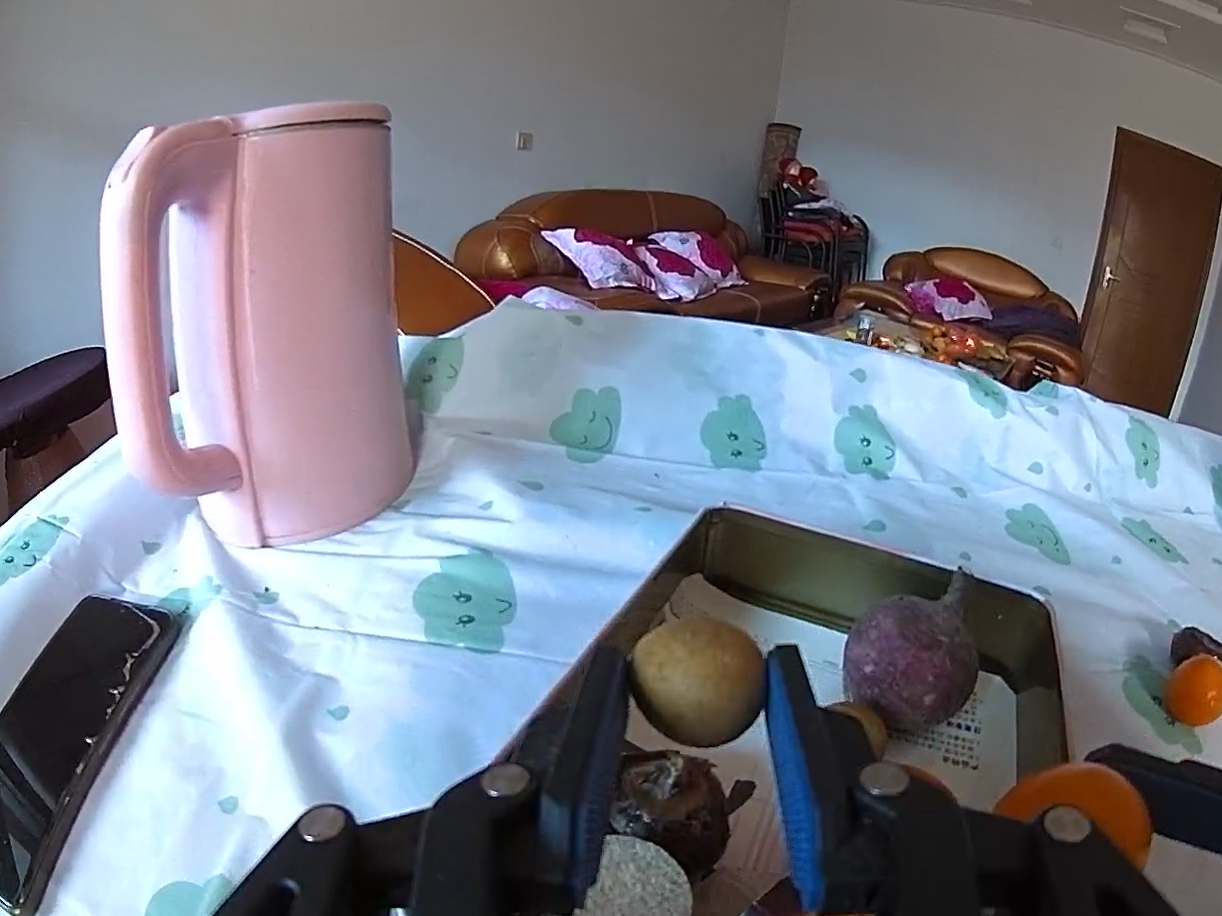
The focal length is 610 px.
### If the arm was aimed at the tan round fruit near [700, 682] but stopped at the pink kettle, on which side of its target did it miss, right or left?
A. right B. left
B

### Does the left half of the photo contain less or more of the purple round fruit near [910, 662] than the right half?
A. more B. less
B

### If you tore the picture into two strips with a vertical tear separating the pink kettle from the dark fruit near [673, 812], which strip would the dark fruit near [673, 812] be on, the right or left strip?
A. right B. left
A

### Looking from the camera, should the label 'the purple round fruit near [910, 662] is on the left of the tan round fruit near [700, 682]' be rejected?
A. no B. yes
B

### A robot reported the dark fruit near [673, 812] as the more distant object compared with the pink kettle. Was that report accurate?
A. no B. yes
A

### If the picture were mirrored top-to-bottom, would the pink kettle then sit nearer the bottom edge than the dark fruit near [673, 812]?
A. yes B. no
A

